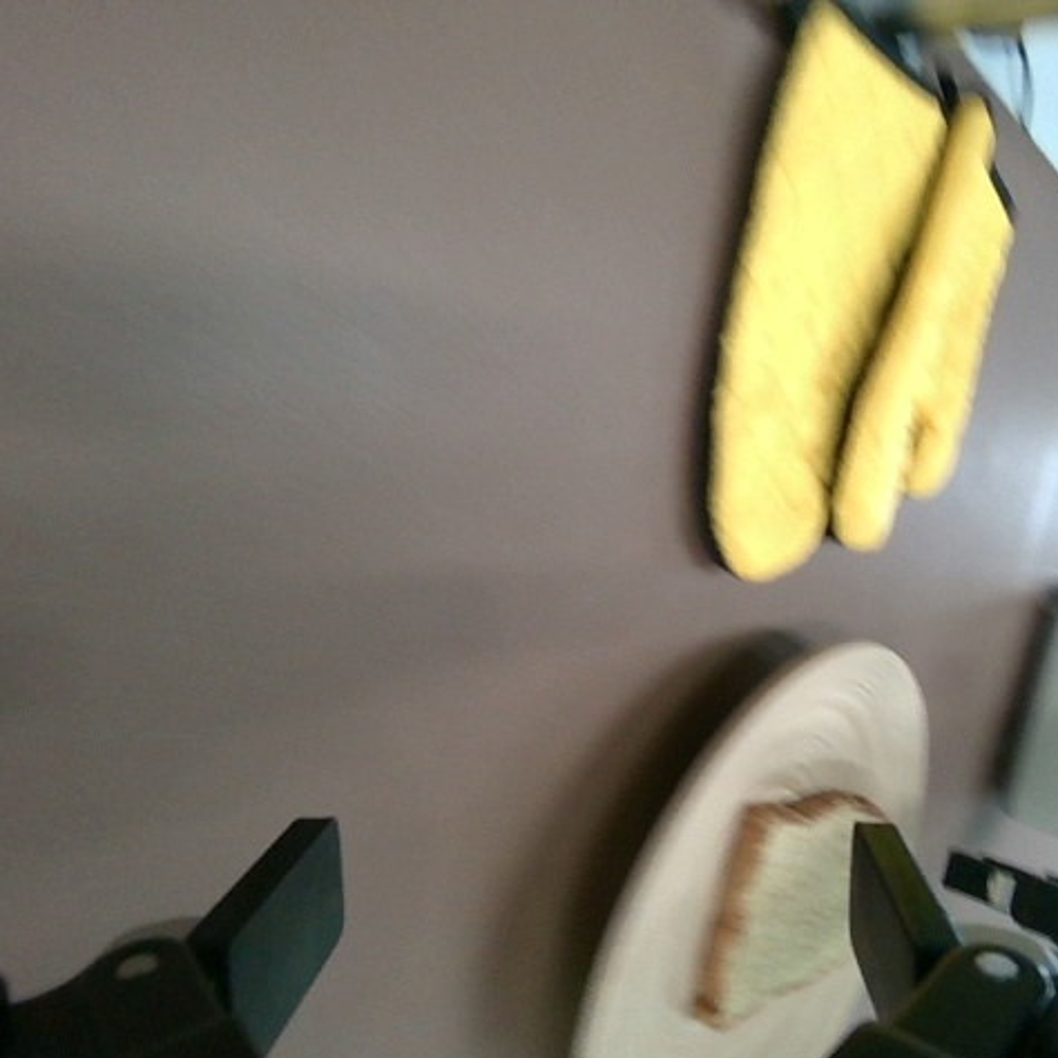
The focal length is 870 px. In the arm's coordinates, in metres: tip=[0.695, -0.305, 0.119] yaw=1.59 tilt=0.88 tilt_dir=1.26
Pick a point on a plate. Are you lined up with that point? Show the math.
Plate: at (838, 719)
Going straight down, the gripper lands at: (284, 681)
Gap right in the picture ≈ 0.284 m
Gap up in the picture ≈ -0.136 m
Picture right, in the arm's axes = (cos(yaw), sin(yaw)) = (cos(1.59), sin(1.59)) = (-0.019, 1.000)
Picture up, in the arm's axes = (-sin(yaw), cos(yaw)) = (-1.000, -0.019)
Move = gap right * picture right + gap up * picture up = 0.284 * (-0.019, 1.000) + (-0.136) * (-1.000, -0.019) = (0.131, 0.287) m
Goal = tip + move = (0.695, -0.305) + (0.131, 0.287) = (0.826, -0.018) m
Distance to move = sqrt(0.131^2 + 0.287^2) = 0.315 m
Lined up (within 0.02 m)? 0.315 >= 0.02, so no
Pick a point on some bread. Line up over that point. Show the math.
Bread: at (780, 936)
Going straight down, the gripper lands at: (284, 681)
Gap right in the picture ≈ 0.229 m
Gap up in the picture ≈ -0.245 m
Picture right, in the arm's axes = (cos(yaw), sin(yaw)) = (cos(1.59), sin(1.59)) = (-0.019, 1.000)
Picture up, in the arm's axes = (-sin(yaw), cos(yaw)) = (-1.000, -0.019)
Move = gap right * picture right + gap up * picture up = 0.229 * (-0.019, 1.000) + (-0.245) * (-1.000, -0.019) = (0.241, 0.234) m
Goal = tip + move = (0.695, -0.305) + (0.241, 0.234) = (0.936, -0.071) m
Distance to move = sqrt(0.241^2 + 0.234^2) = 0.336 m
Lined up before the move (within 0.02 m)? 0.336 >= 0.02, so no
